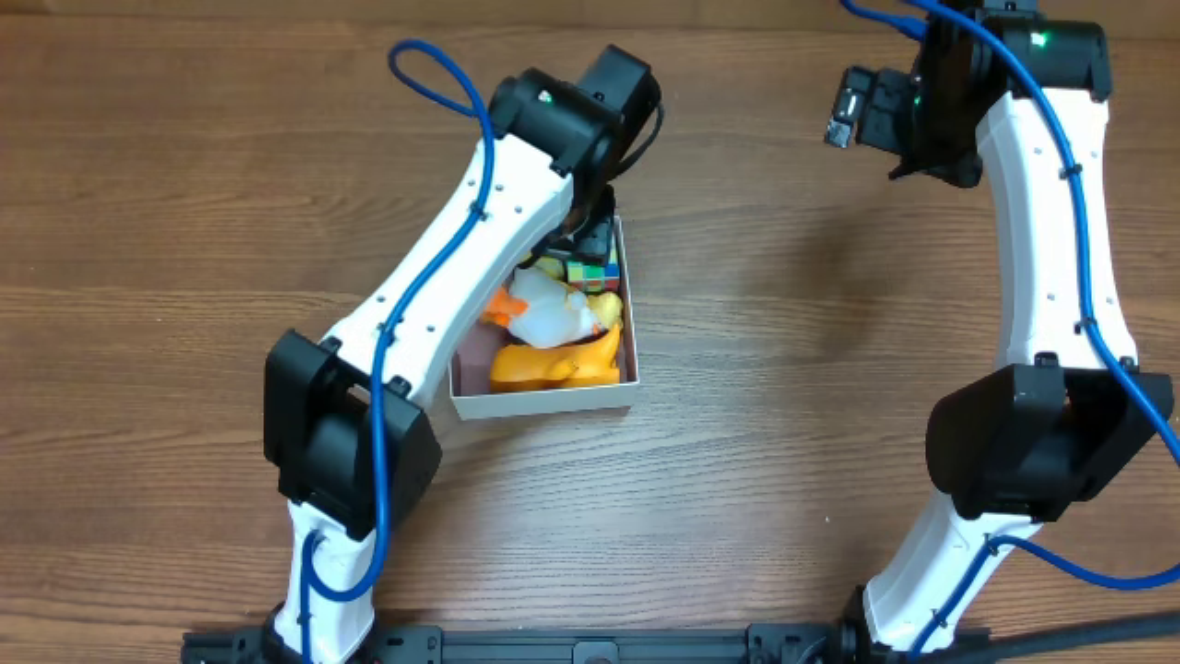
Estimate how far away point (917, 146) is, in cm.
69.4
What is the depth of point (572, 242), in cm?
71.6
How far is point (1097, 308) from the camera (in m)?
0.479
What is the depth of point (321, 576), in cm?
58.1
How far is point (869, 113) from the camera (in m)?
0.705
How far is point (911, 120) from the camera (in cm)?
67.7
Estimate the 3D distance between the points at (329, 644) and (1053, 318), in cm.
54.6
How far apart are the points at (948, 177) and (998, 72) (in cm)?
20.9
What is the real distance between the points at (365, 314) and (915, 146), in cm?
47.4
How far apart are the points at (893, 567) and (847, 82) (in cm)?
40.6
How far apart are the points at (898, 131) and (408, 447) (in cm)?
48.7
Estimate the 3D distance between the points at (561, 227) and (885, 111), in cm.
29.2
